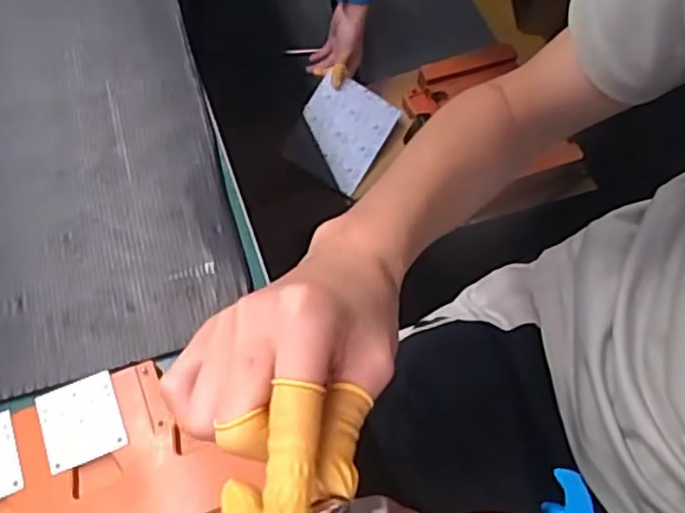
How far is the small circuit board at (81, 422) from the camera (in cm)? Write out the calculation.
Edge pixels: (42, 435), (119, 409)
Physical size ≈ 4.8 cm
Size in the image = √((119 - 42)² + (435 - 409)²) = 81 px
Focal length ≈ 680 px
Depth = focal length × physical size / size in the image = 680 × 4.8 / 81 = 40.3 cm
